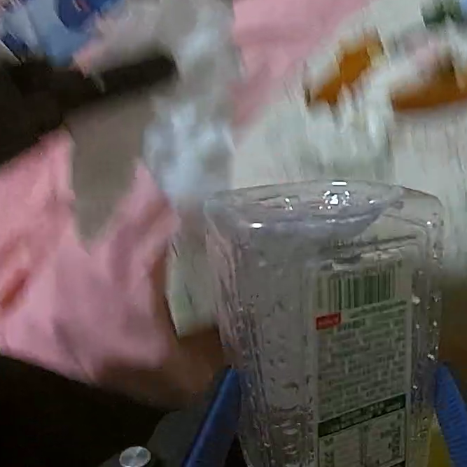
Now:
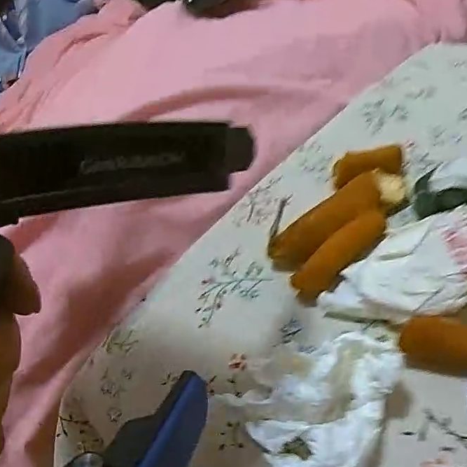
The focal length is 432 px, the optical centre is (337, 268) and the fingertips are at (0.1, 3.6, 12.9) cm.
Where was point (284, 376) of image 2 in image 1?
[328, 130]
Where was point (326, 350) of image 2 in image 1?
[350, 115]
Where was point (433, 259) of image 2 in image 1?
[404, 69]
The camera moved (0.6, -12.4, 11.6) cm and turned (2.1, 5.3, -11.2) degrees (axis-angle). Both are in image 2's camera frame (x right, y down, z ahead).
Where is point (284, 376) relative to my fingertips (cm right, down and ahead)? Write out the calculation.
Match in image 1: (328, 130)
Lens distortion: small
Corrected for the turn = (328, 130) rotated by (-2.1, -5.3, 11.2) degrees = (314, 144)
Parallax in y = 144 - 376 = -232 px
Pixels from centre = 144 - 268 = -124 px
Depth = (focal length * move down - pixels from centre * move ahead) / parallax = (432 * (-12.4) - (-124) * 11.6) / (-232) = (-5356.8 - (-1438.4)) / (-232) = -3918.4 / (-232) = 16.9 cm
Right of the camera = (x - centre x) * depth / focal length = (284 - 337) * 16.9 / 432 = -2.1 cm
Down from the camera = (y - centre y) * depth / focal length = (376 - 268) * 16.9 / 432 = 4.2 cm
Offset = (right, down, depth) - fingertips = (-2.1, 4.2, 16.9) - (0.1, 3.6, 12.9) = (-2.2, 0.6, 4.0) cm
Would closing now pinch that exact spot? no
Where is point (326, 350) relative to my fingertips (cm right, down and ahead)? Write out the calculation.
Match in image 1: (350, 115)
Lens distortion: small
Corrected for the turn = (350, 115) rotated by (-2.1, -5.3, 11.2) degrees = (338, 134)
Parallax in y = 134 - 350 = -216 px
Pixels from centre = 134 - 268 = -134 px
Depth = (focal length * move down - pixels from centre * move ahead) / parallax = (432 * (-12.4) - (-134) * 11.6) / (-216) = (-5356.8 - (-1554.4)) / (-216) = -3802.4 / (-216) = 17.6 cm
Right of the camera = (x - centre x) * depth / focal length = (326 - 337) * 17.6 / 432 = -0.4 cm
Down from the camera = (y - centre y) * depth / focal length = (350 - 268) * 17.6 / 432 = 3.3 cm
Offset = (right, down, depth) - fingertips = (-0.4, 3.3, 17.6) - (0.1, 3.6, 12.9) = (-0.5, -0.3, 4.7) cm
Would closing now pinch that exact spot? no
